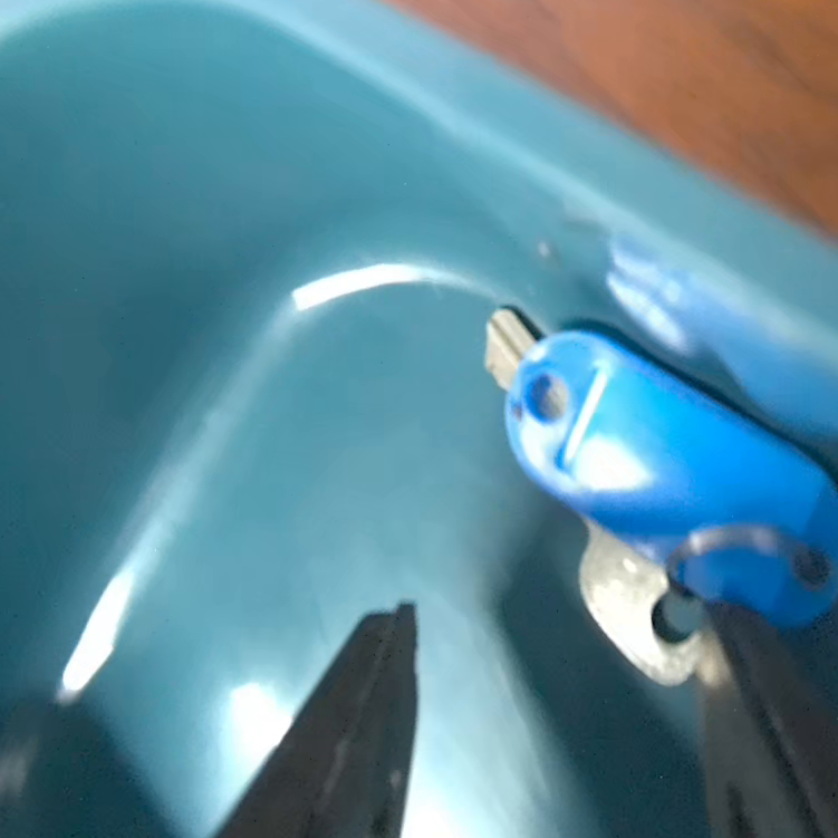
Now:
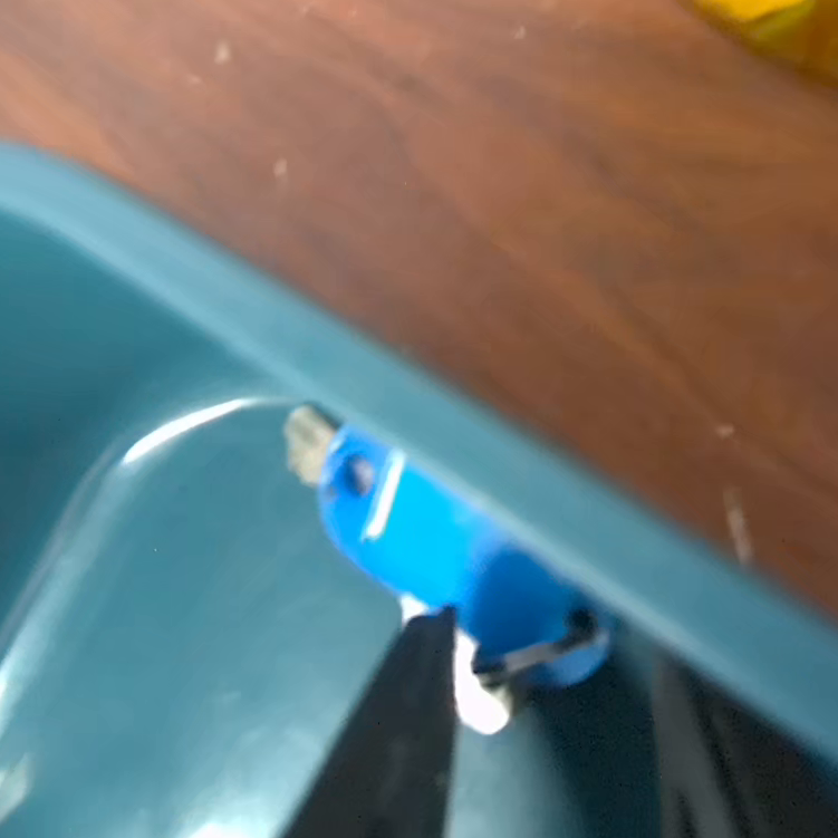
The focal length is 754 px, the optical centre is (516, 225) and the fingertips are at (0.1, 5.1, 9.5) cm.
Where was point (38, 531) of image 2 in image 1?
[188, 384]
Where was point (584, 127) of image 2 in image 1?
[751, 12]
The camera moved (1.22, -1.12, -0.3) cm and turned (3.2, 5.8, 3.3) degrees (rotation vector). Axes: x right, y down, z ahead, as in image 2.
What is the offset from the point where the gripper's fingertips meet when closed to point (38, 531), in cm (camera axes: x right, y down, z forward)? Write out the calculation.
Match in image 1: (188, 384)
Lens distortion: small, but non-square pixels can throw off triangulation
Depth by eye ≈ 12.2 cm
Right of the camera ≈ -7.8 cm
Down from the camera ≈ 4.7 cm
Offset = (right, down, depth) - fingertips = (-7.8, 4.7, 12.2) - (0.1, 5.1, 9.5) = (-7.9, -0.4, 2.7) cm
Between the fingers? no
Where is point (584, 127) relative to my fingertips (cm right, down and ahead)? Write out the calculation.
Match in image 1: (751, 12)
Lens distortion: small, but non-square pixels can throw off triangulation
Depth by eye ≈ 12.9 cm
Right of the camera = (x - centre x) × depth / focal length = (584 - 516) × 12.9 / 754 = 1.2 cm
Down from the camera = (y - centre y) × depth / focal length = (127 - 225) × 12.9 / 754 = -1.7 cm
Offset = (right, down, depth) - fingertips = (1.2, -1.7, 12.9) - (0.1, 5.1, 9.5) = (1.1, -6.8, 3.4) cm
Between the fingers? no
